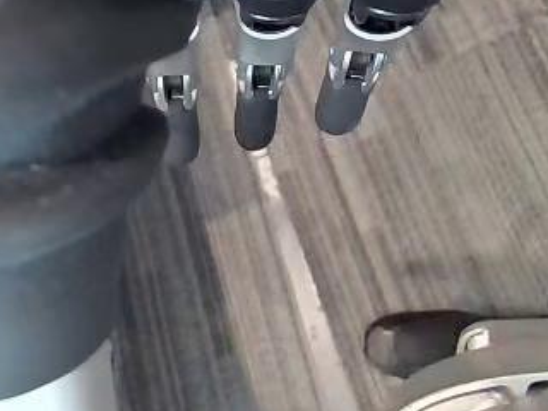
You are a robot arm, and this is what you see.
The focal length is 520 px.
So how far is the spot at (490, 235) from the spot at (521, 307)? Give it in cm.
7.5cm.
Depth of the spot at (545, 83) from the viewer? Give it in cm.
58.0cm.
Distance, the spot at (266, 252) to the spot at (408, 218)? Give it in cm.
16.0cm.
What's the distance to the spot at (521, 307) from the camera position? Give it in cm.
57.2cm.
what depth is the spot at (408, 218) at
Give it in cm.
59.1cm.
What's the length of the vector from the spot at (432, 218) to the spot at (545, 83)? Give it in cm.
17.8cm.
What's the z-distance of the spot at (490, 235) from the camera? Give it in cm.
57.7cm.
